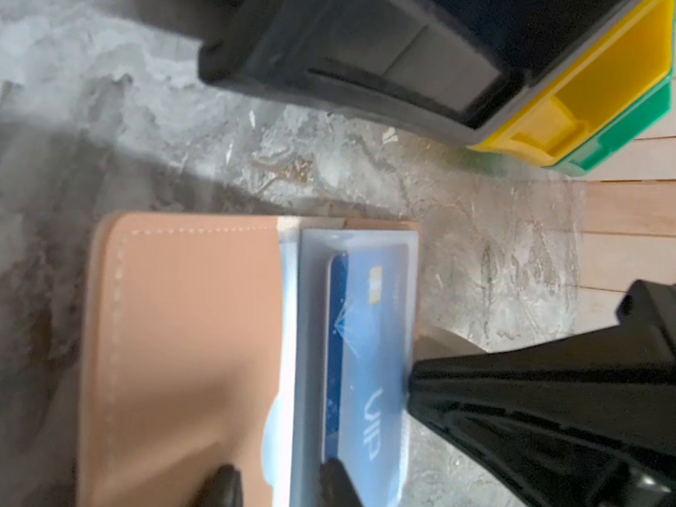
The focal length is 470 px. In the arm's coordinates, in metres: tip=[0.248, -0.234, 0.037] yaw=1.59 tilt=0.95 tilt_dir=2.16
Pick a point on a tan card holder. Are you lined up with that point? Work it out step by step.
Tan card holder: at (181, 331)
Spot straight below the gripper: (188, 450)
Gap right in the picture ~ -0.017 m
Gap up in the picture ~ 0.032 m
Picture right, in the arm's axes = (cos(yaw), sin(yaw)) = (cos(1.59), sin(1.59)) = (-0.019, 1.000)
Picture up, in the arm's axes = (-sin(yaw), cos(yaw)) = (-1.000, -0.019)
Move = gap right * picture right + gap up * picture up = -0.017 * (-0.019, 1.000) + 0.032 * (-1.000, -0.019) = (-0.032, -0.018) m
Goal = tip + move = (0.248, -0.234) + (-0.032, -0.018) = (0.216, -0.252) m
Distance to move = sqrt((-0.032)**2 + (-0.018)**2) = 0.037 m
Lined up (within 0.02 m)? 0.037 >= 0.02, so no
